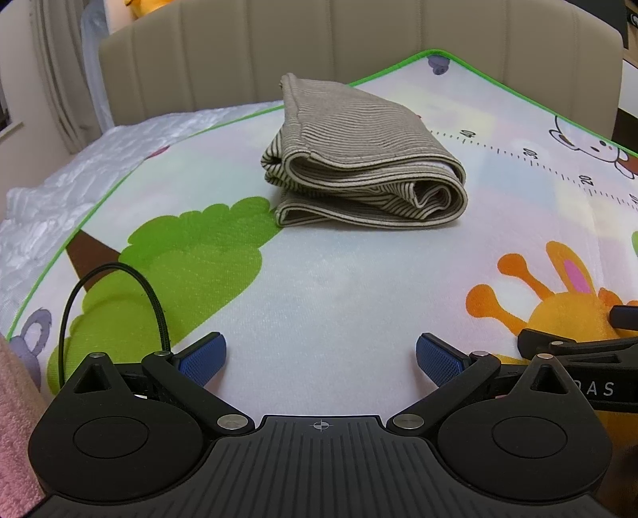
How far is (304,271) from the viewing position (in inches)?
8.54

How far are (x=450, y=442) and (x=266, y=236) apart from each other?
0.717 feet

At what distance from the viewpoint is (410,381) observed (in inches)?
6.00

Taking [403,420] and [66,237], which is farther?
[66,237]

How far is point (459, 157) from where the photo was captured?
0.320 meters

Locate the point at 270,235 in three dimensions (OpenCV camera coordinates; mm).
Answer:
(-41, -26, 249)

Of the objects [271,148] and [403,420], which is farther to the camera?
[271,148]

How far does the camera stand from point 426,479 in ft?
0.139

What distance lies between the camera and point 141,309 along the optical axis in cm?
19.1

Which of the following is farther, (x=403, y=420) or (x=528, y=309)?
(x=528, y=309)

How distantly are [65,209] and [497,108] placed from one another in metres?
0.793

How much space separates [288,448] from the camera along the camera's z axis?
0.053 metres

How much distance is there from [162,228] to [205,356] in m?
0.187

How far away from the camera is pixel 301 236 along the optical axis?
0.243m

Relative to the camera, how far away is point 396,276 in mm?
206

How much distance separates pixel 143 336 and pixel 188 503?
172mm

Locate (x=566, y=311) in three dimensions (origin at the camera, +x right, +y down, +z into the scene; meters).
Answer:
(0.181, 0.034, 0.161)

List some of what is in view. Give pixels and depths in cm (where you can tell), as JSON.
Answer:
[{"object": "pink towel", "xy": [14, 418]}, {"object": "white quilted sheet", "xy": [52, 207]}, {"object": "beige padded headboard", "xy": [319, 52], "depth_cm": 51.5}, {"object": "pale curtain", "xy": [48, 71]}, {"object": "plush toy", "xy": [146, 4]}, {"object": "printed play mat", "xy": [339, 287], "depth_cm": 20.5}]
